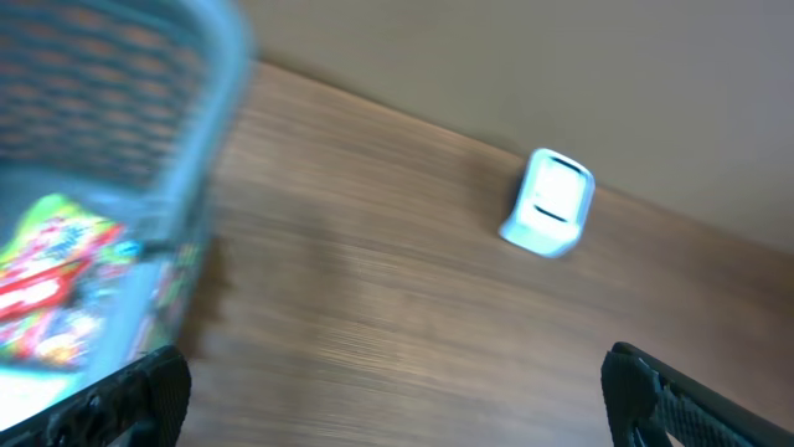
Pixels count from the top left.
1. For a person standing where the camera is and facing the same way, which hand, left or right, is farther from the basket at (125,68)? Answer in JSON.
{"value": "right"}
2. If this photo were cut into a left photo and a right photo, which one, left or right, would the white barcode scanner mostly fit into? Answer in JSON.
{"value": "right"}
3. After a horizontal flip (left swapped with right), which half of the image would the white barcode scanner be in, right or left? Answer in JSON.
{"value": "left"}
